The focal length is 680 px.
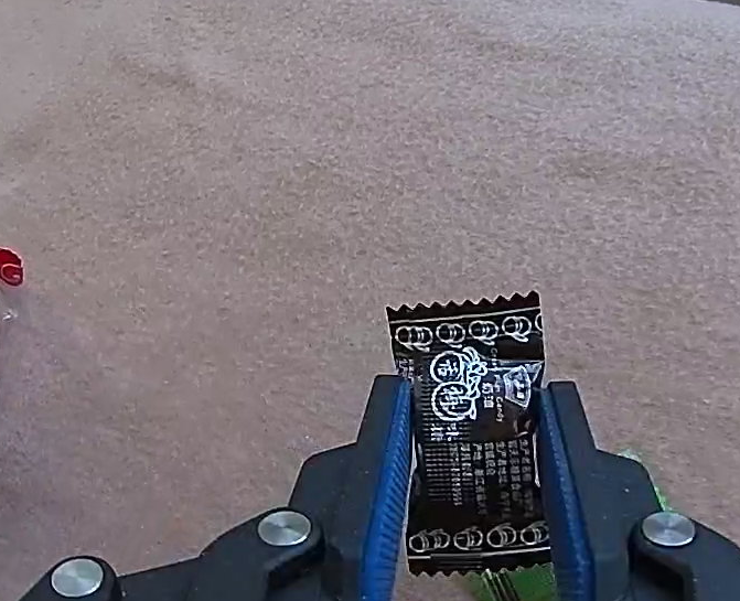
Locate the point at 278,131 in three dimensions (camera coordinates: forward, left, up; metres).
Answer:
(0.223, 0.031, 0.056)

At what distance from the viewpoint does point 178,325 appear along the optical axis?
0.200m

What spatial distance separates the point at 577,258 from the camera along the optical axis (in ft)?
0.581

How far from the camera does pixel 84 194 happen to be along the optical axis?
234 millimetres

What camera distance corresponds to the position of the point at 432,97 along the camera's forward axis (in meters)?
0.213

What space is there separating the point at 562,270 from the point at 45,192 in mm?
192

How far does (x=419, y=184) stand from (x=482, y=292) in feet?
0.135

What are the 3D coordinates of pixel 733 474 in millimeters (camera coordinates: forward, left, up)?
(142, -85, -44)

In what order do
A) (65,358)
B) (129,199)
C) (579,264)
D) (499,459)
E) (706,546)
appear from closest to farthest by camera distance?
(706,546) < (499,459) < (579,264) < (65,358) < (129,199)

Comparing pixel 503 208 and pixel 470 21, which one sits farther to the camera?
pixel 470 21

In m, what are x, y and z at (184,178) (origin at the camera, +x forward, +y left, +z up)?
(0.224, 0.064, 0.040)

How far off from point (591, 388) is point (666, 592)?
9.4 centimetres

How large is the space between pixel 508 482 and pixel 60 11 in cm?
31.1

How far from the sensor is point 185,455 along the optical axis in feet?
0.597

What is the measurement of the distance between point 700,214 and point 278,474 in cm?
13.4

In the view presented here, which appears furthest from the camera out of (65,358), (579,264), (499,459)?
(65,358)

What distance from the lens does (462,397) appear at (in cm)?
12.1

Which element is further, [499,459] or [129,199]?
[129,199]

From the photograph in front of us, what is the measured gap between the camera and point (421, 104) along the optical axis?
213 mm

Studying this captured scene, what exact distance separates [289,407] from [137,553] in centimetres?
6.1

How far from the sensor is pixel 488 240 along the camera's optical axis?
186 mm

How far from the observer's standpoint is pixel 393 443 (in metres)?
0.103
